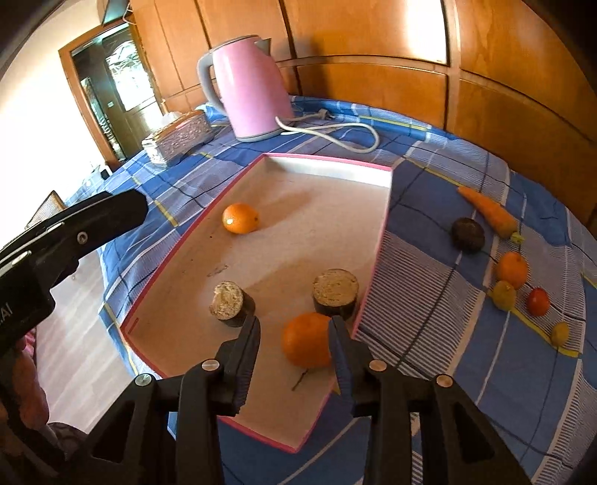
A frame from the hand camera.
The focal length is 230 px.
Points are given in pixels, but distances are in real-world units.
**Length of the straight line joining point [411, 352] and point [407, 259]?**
~9.0cm.

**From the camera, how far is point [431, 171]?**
~27.8cm.

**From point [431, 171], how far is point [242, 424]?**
~37.8cm.

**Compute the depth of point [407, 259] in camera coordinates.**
~19.9cm.

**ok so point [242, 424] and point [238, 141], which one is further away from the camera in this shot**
Point [238, 141].

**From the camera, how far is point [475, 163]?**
~26.3cm.

